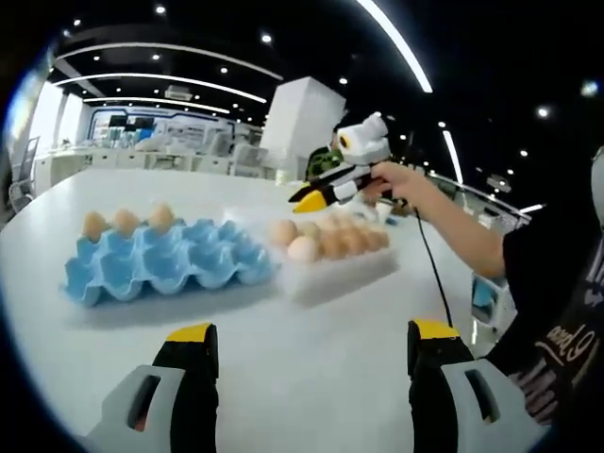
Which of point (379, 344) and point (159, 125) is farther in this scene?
point (159, 125)

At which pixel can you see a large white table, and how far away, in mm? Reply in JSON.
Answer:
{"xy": [283, 349], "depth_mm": 145}

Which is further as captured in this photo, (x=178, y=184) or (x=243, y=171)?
(x=243, y=171)

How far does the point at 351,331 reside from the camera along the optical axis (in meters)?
0.18

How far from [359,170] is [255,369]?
28.9cm

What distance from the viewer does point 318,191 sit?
29.5cm

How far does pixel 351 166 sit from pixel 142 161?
2617 mm

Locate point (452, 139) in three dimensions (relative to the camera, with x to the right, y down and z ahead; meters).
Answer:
(3.187, -2.037, 3.247)

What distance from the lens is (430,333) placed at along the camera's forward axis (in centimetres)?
8.1

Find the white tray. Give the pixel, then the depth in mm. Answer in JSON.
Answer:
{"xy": [330, 274], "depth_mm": 231}

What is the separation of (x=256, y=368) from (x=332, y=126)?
410.6 centimetres

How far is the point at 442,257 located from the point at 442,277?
22.3cm

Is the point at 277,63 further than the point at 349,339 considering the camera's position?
Yes

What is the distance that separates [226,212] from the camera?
336 mm

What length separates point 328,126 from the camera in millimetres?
3517

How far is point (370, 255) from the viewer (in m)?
0.31

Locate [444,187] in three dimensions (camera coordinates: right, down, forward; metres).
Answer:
(3.894, -1.252, 4.675)

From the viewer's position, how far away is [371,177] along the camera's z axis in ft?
0.97

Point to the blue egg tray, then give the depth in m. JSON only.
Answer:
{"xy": [165, 269], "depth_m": 0.151}

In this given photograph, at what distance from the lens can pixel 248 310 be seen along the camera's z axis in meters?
0.18
